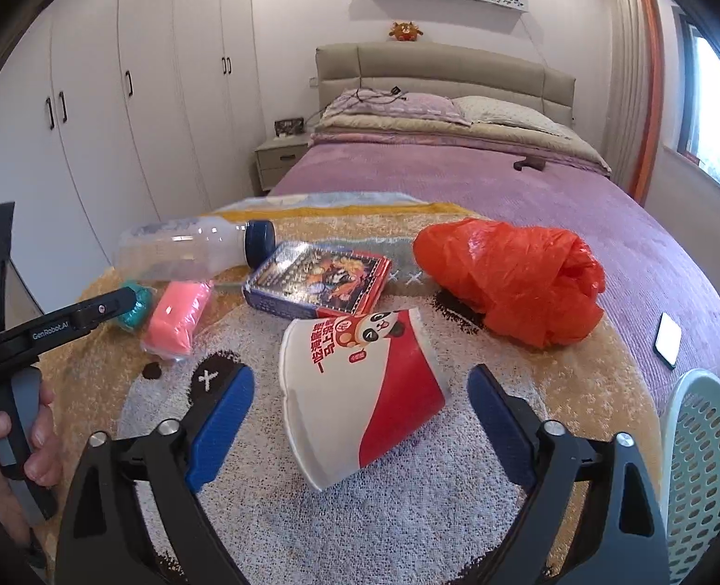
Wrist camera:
Between the point at <368, 334> and the point at <288, 62>, the one that comes first in depth is the point at <368, 334>.
The distance between the lens and the point at <590, 259> is 5.1 inches.
The distance separating the point at <590, 259> and the point at <288, 62> is roughly 94.2 inches.
The picture puts the point at <333, 103> at a depth of 53.9 inches.
The point at <585, 135> appears at a camera distance of 61.2 inches.
